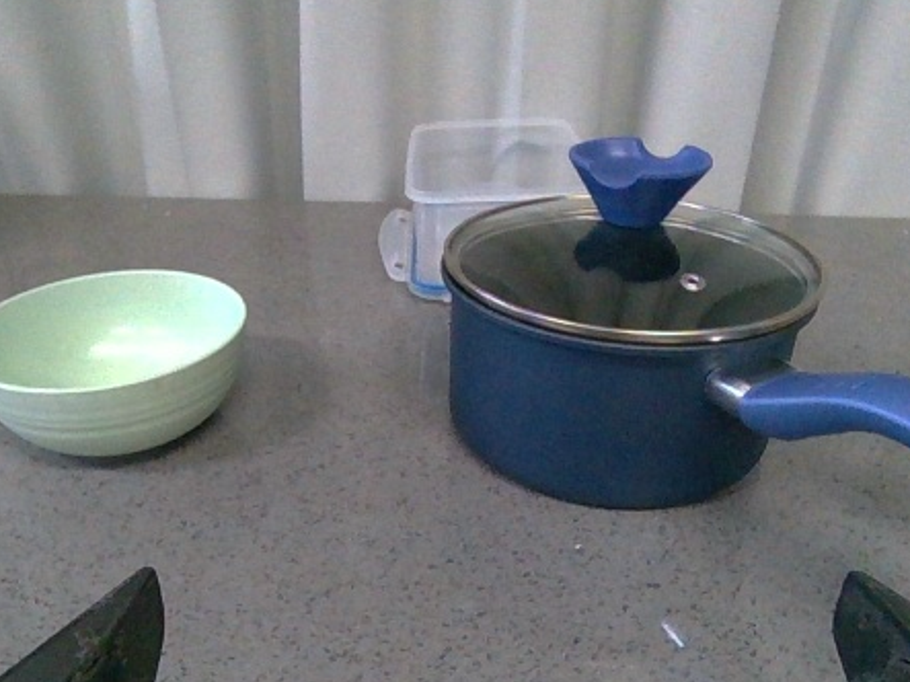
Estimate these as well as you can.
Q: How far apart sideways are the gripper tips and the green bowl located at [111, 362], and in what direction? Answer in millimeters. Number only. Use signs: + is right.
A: -177
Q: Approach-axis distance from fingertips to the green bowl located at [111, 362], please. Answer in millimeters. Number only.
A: 326
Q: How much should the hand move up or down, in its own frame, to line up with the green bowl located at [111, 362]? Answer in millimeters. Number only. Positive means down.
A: 134
